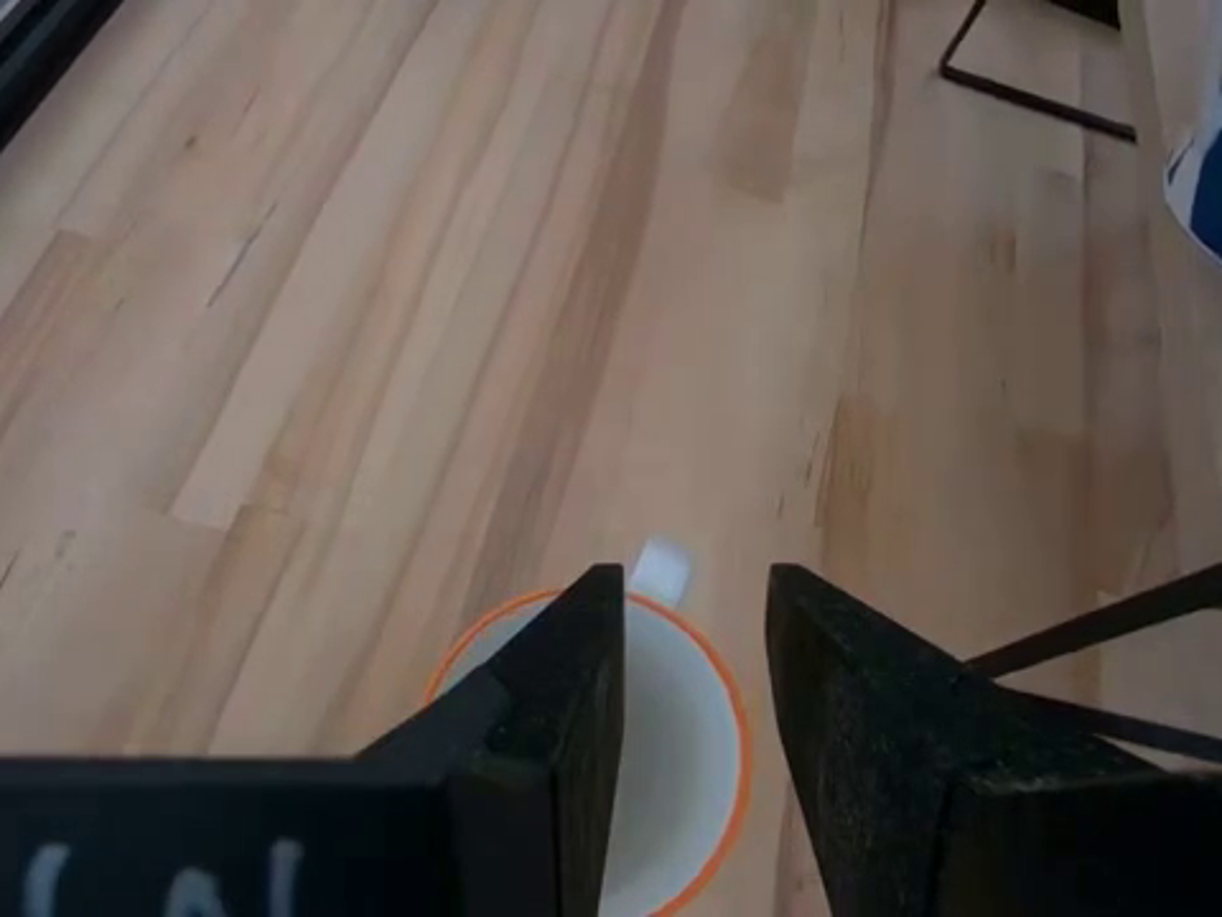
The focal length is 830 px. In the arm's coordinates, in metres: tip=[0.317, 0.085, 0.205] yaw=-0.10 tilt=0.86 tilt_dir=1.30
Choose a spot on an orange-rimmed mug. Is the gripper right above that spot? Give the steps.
Orange-rimmed mug: at (668, 742)
Going straight down, the gripper lands at: (552, 801)
Error right in the image: about 0.022 m
Error up in the image: about 0.004 m
Image right, in the arm's axes = (cos(yaw), sin(yaw)) = (cos(-0.10), sin(-0.10)) = (0.995, -0.100)
Image up, in the arm's axes = (-sin(yaw), cos(yaw)) = (0.100, 0.995)
Move = error right * image right + error up * image up = 0.022 * (0.995, -0.100) + 0.004 * (0.100, 0.995) = (0.022, 0.002) m
New position = tip + move = (0.317, 0.085) + (0.022, 0.002) = (0.339, 0.087) m
Length of the move = sqrt(0.022^2 + 0.002^2) = 0.022 m
Lined up (within 0.02 m)? 0.022 >= 0.02, so no
